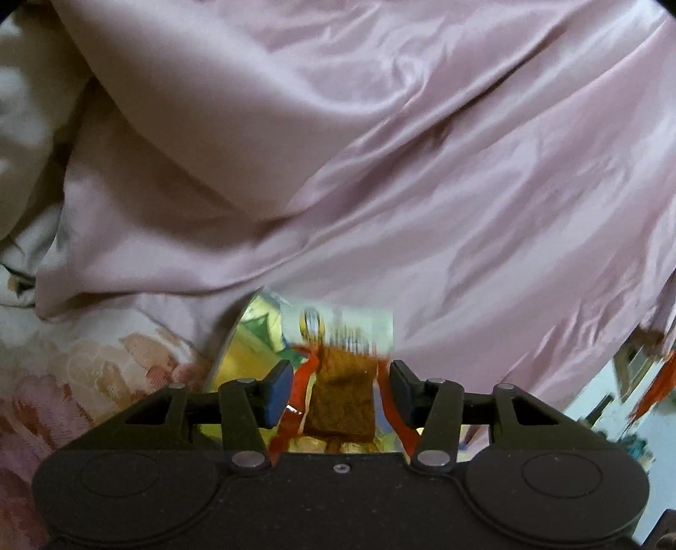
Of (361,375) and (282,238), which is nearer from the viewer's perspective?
(361,375)

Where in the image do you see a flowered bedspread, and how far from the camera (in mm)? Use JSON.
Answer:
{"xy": [105, 372], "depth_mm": 124}

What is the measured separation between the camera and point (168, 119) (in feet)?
0.360

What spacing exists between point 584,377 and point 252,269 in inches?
29.43

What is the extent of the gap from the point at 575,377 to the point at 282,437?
0.719 meters

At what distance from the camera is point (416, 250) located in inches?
16.18

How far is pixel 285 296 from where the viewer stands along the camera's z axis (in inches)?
14.74

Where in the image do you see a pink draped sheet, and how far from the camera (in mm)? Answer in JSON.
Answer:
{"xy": [422, 169], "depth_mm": 278}

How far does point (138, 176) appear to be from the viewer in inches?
5.90

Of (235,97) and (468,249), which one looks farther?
(468,249)

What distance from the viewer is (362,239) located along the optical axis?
0.385 m

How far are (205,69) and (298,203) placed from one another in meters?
0.146

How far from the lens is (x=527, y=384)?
58.8cm

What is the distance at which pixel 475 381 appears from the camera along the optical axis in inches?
22.06

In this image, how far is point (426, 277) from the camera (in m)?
0.422

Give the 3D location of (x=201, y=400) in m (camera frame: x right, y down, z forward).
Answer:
(-0.045, 0.035, 0.091)

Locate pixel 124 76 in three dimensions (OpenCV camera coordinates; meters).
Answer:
(-0.084, -0.083, 0.079)

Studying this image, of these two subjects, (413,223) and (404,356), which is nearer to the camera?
(413,223)

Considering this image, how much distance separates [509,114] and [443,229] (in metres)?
0.186
